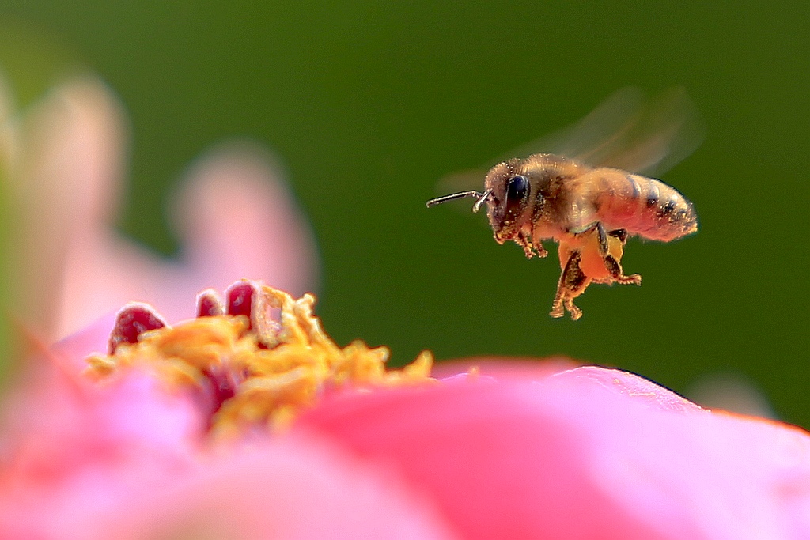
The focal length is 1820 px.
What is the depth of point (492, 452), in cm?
6.5
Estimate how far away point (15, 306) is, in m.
0.06
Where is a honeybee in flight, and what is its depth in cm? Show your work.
Location: (595, 190)
Endpoints: (500, 243), (699, 116)
Size in the image = √((699 - 500)² + (243 - 116)²) = 236 px
True size ≈ 1.4 cm
Depth = focal length × true size / size in the image = 1820 × 1.4 / 236 = 10.8 cm
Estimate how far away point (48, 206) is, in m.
0.06
